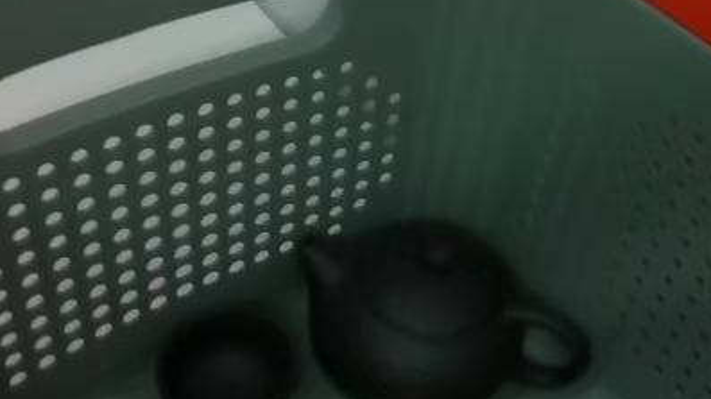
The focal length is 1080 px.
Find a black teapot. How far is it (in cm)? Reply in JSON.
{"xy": [421, 317], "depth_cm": 38.8}
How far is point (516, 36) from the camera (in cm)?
37.7
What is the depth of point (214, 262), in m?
0.39
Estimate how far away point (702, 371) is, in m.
0.38
